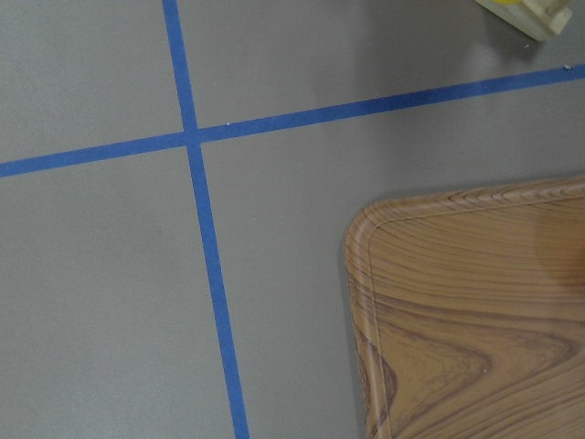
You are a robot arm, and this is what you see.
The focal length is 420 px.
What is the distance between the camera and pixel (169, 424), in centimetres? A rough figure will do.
~30 centimetres
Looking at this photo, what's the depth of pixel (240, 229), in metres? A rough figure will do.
~0.30 metres
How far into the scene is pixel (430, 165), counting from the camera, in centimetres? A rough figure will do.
~29 centimetres
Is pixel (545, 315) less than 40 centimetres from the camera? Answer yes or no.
Yes
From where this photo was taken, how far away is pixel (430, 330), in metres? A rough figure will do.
~0.28 metres
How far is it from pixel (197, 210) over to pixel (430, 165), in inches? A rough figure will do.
~6 inches
